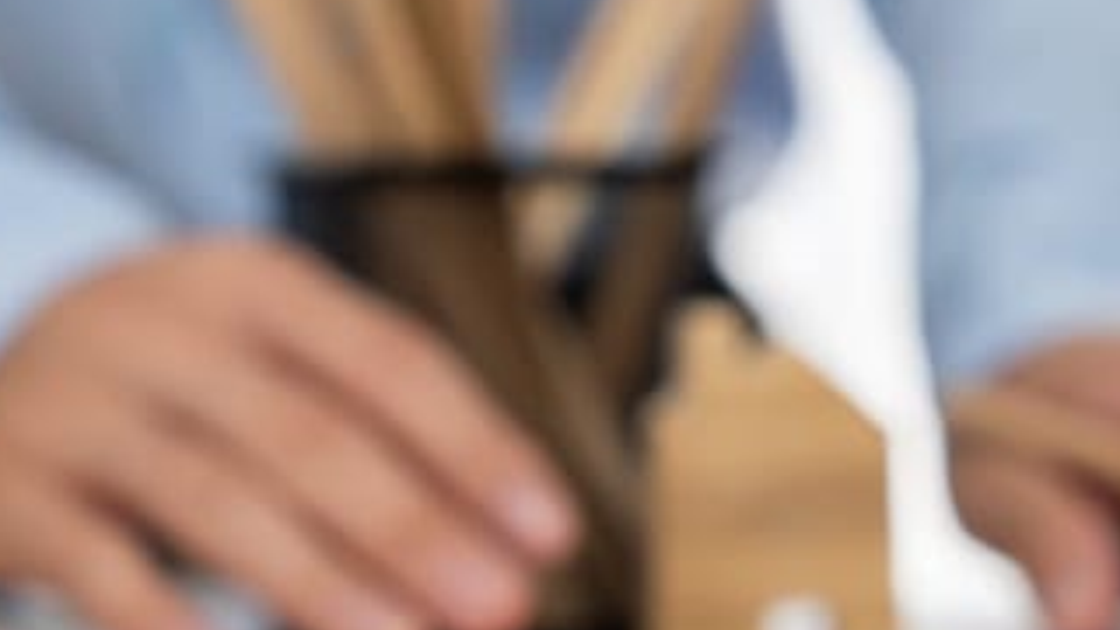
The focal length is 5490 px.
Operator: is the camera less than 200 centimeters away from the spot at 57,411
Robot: yes
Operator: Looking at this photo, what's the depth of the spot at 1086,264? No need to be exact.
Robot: 116 centimeters
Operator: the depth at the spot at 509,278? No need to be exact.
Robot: 104 centimeters
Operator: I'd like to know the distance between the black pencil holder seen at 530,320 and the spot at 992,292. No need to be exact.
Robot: 15 centimeters
